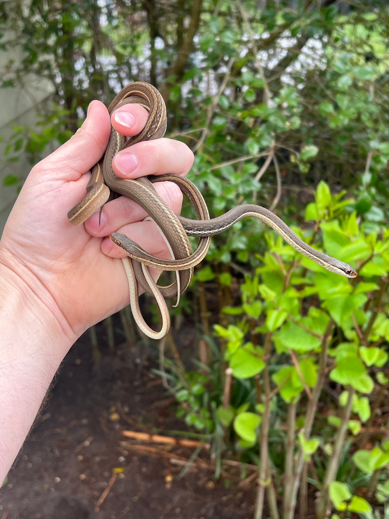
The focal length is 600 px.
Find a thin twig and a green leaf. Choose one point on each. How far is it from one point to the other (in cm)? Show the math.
Thin twig: at (106, 491), depth ≈ 152.8 cm
Green leaf: at (296, 338), depth ≈ 110.3 cm
Offset in the image plane ≈ 61.0 cm
Depth offset = 152.8 - 110.3 = 42.5 cm
Total distance = √(offset in the image plane² + depth offset²) = √(61.0² + 42.5²) = 74.3 cm
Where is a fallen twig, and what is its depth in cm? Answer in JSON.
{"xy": [164, 439], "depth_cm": 167.9}
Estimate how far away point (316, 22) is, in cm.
130.0
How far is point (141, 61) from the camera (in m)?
1.723
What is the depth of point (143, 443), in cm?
167.0
